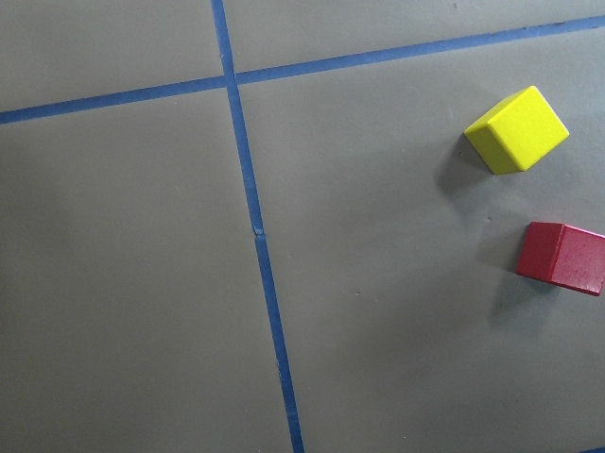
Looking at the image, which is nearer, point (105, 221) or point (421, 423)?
point (105, 221)

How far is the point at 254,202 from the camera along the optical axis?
38.3cm

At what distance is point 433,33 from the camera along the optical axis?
386 millimetres

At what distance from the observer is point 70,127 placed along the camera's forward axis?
0.371 meters

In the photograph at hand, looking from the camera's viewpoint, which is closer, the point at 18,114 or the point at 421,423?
the point at 18,114

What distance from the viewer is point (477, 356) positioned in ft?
1.315

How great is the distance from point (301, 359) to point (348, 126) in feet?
0.688

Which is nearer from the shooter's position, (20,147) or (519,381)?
(20,147)

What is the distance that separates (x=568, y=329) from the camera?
0.404 m

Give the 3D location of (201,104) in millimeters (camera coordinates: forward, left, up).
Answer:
(377, 87, 107)

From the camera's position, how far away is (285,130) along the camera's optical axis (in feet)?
1.253

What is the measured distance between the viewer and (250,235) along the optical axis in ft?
1.260

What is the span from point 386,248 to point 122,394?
26.4 centimetres

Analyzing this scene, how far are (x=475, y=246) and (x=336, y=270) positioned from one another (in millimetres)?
127

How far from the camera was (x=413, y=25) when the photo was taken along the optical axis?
384mm

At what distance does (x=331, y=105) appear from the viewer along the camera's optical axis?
0.383 m

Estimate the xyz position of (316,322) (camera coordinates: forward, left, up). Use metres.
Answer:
(0.391, -0.012, -0.083)

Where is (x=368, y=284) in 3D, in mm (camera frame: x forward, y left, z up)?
(392, -58, -50)

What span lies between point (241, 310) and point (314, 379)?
90 millimetres

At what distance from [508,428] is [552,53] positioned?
1.132 feet

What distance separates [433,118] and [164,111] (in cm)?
23.4
